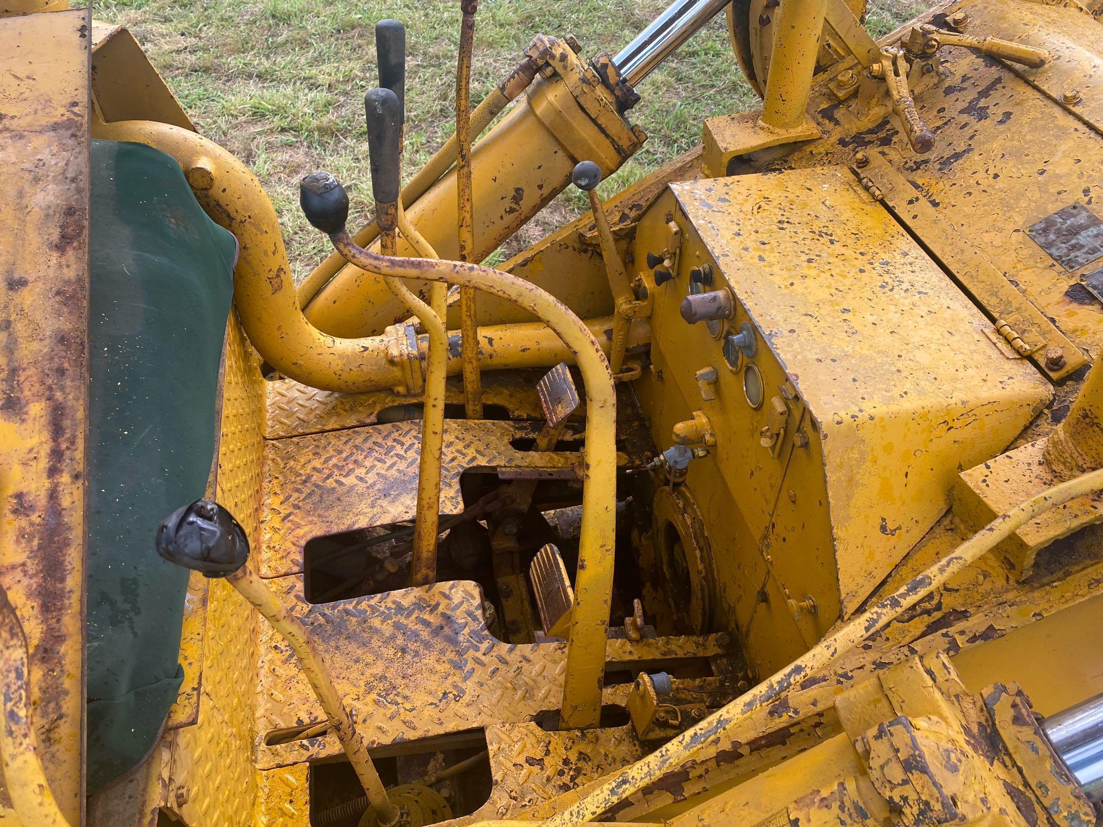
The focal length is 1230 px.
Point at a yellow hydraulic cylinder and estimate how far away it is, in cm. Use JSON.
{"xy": [492, 195], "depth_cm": 232.7}
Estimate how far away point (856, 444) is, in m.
1.64
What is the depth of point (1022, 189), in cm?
193.0
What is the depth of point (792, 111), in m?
2.19
